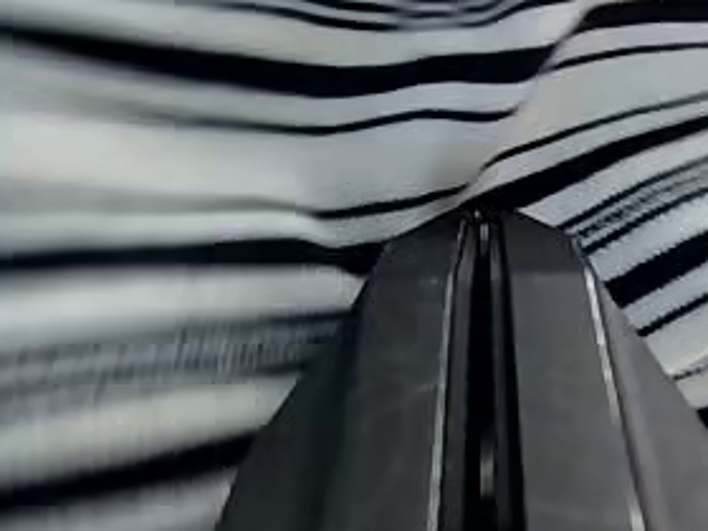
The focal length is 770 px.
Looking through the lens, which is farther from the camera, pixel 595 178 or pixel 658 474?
pixel 595 178

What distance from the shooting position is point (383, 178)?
0.10 m

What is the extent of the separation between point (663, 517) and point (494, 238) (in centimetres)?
3.8

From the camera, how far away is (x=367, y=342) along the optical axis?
74 mm

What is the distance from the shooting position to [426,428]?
0.07m

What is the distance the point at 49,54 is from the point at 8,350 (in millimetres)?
33

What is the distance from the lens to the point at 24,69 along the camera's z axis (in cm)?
9.1

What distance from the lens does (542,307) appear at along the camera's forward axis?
0.07 meters

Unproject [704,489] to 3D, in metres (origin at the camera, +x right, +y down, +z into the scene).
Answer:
(0.028, 0.018, 0.059)

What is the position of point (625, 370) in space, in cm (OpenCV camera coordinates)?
(2.4, 0.9, 6.6)

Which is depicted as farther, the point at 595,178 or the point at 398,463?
the point at 595,178

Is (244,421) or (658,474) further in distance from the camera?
(244,421)

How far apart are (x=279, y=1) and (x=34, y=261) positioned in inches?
1.64

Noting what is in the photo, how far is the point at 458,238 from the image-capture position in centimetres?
8.9

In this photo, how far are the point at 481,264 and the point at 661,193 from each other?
27 mm

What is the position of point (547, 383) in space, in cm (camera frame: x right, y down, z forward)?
(1.6, 1.0, 6.4)

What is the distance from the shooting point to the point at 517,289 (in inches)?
2.92

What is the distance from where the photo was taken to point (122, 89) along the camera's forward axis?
0.302 ft

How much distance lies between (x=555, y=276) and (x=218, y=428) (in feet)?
0.12

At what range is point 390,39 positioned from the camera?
0.10 metres
